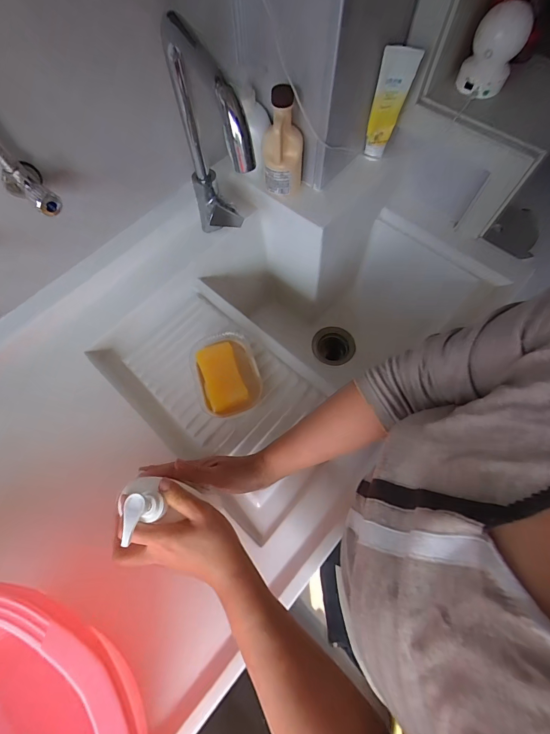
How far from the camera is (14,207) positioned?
46.6cm

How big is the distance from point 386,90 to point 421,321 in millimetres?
475

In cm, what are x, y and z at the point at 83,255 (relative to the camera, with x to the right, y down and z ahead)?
(-33.2, -19.3, 55.6)

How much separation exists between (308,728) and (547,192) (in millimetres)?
1494

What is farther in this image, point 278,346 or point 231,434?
point 278,346

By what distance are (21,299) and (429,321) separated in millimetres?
843

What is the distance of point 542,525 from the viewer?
0.190m

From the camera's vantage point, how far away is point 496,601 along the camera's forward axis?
0.183 meters

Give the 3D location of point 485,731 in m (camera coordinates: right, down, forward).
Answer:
(0.100, 0.172, 0.165)

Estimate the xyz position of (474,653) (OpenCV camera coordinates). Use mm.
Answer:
(105, 150, 181)

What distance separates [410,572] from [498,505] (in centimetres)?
7.6

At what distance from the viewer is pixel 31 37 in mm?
545

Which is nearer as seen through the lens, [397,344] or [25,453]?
[25,453]

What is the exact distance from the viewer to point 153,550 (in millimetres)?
332

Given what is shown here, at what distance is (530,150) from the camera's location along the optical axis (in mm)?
547

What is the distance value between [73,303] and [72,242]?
0.103 metres

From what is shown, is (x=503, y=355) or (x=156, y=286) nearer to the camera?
(x=503, y=355)

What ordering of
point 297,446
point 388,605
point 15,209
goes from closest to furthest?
point 388,605 → point 297,446 → point 15,209

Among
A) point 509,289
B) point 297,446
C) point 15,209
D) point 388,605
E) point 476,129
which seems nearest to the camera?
point 388,605

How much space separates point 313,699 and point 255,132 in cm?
78.0

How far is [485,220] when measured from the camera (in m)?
0.673

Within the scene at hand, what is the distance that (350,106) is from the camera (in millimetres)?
632

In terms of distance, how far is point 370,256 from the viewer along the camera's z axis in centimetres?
76.4
